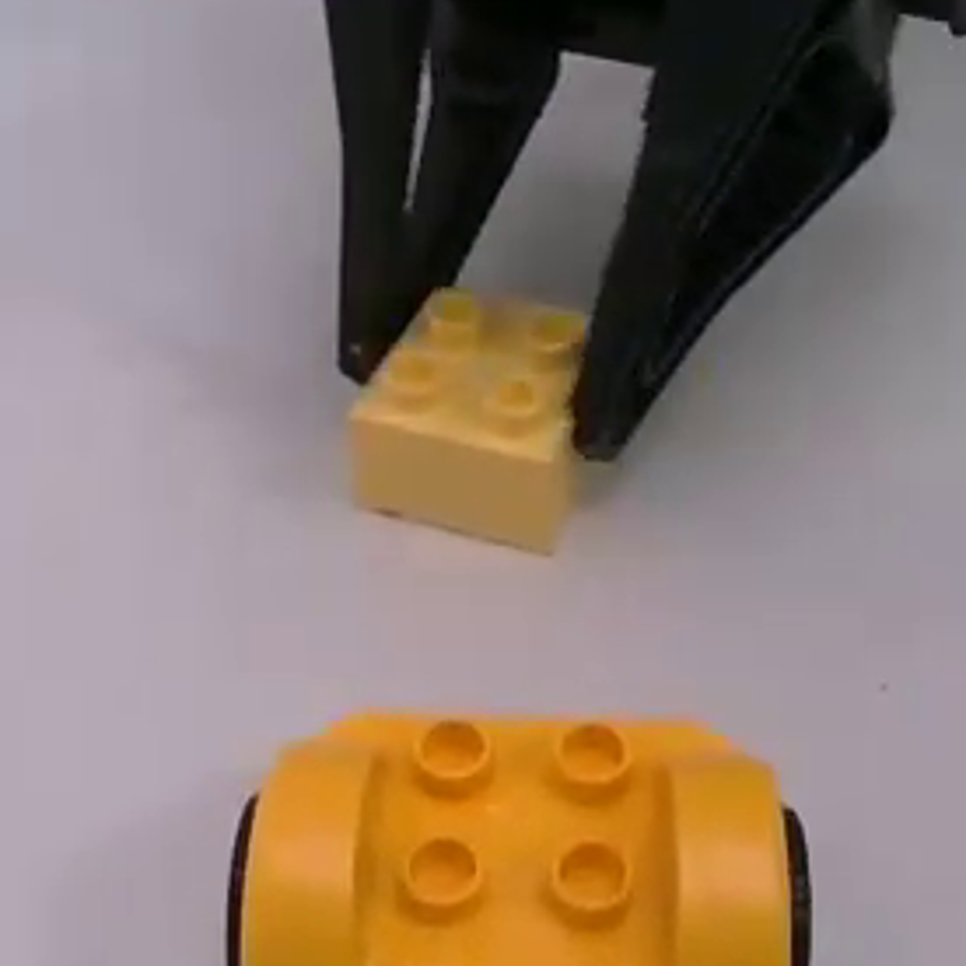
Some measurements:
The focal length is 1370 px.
How wide is the pale yellow block at (460, 432), for grasping purposes (m)? Roughly is fine. Return JSON.

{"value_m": 0.03}

